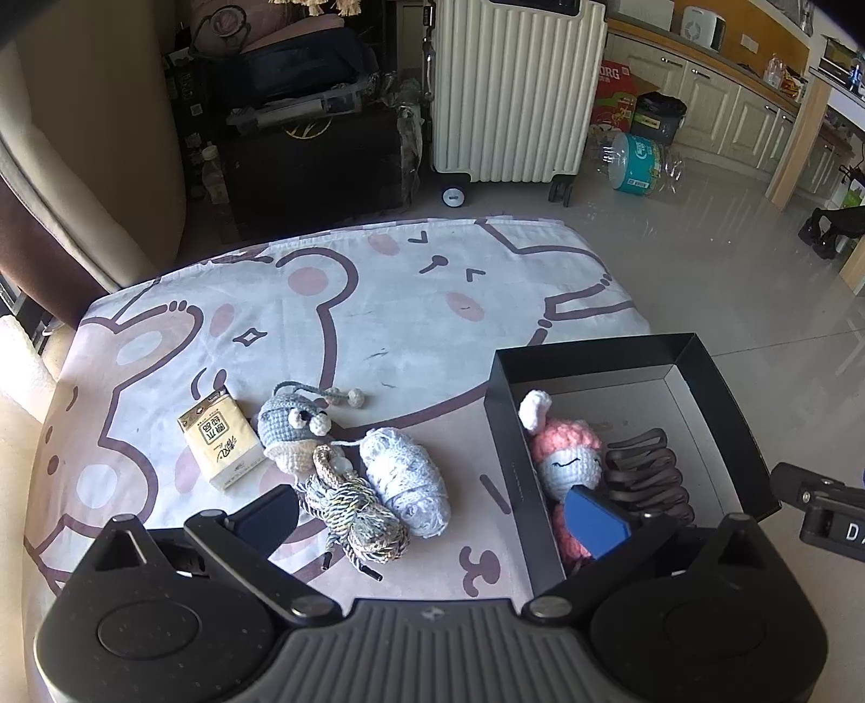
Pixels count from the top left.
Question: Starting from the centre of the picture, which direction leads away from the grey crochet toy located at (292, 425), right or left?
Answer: right

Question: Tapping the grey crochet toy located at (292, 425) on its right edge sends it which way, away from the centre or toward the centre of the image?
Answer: away from the centre

